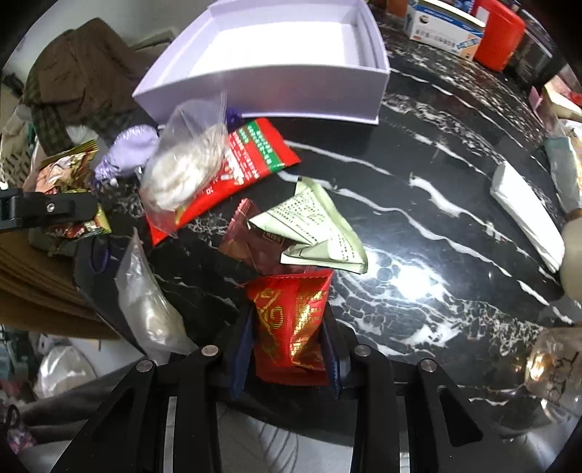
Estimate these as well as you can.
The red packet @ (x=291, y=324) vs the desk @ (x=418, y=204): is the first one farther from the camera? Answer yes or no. No
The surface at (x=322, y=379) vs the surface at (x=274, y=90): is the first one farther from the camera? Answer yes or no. No
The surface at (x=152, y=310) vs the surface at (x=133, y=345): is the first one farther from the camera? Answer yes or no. No
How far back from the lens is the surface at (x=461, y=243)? Approximately 136 mm
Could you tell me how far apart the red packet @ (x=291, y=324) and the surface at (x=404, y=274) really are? Approximately 93 mm
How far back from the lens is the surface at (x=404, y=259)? Approximately 141 mm
